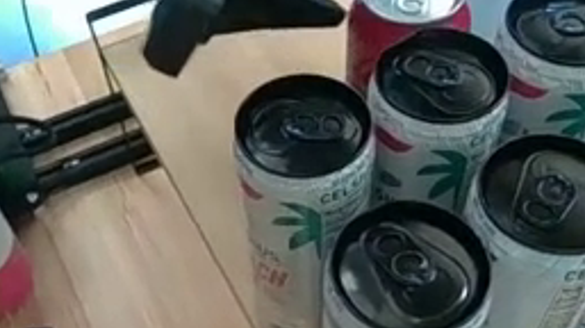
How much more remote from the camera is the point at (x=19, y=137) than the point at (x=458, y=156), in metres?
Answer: 0.366 meters
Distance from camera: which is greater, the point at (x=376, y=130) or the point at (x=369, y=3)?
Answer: The point at (x=369, y=3)
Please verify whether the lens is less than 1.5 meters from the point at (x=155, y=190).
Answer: Yes
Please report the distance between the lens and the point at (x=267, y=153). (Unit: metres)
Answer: 0.290 meters
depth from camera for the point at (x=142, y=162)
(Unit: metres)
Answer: 0.682 meters
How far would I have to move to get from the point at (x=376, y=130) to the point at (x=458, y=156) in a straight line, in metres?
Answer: 0.034 meters
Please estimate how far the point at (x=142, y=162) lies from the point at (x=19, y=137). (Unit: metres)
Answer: 0.115 meters
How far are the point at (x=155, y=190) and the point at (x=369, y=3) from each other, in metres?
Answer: 0.333 meters
